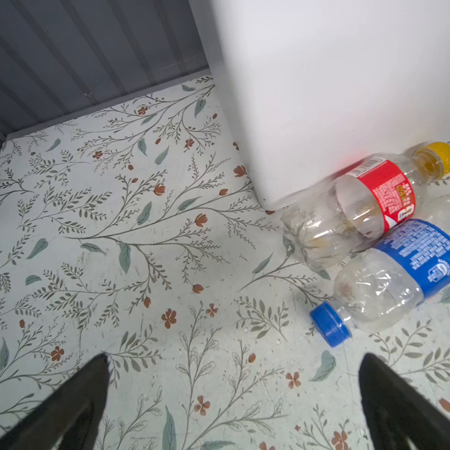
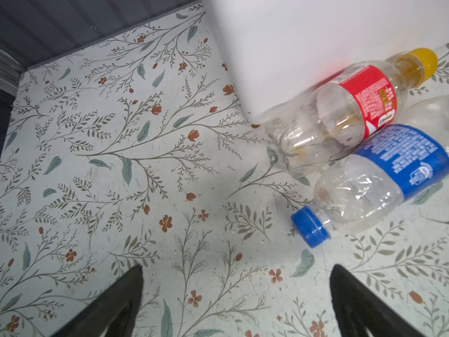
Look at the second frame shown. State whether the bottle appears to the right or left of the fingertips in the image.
right
